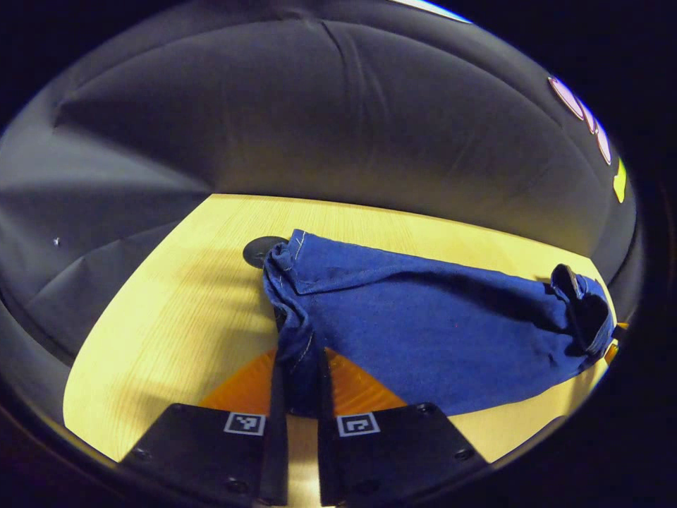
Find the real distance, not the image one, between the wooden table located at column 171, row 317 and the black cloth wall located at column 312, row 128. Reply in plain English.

They're about 0.257 meters apart.

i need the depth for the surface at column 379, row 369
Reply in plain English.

Somewhere near 0.147 meters.

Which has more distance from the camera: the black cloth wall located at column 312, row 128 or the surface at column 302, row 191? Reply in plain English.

I'd go with the surface at column 302, row 191.

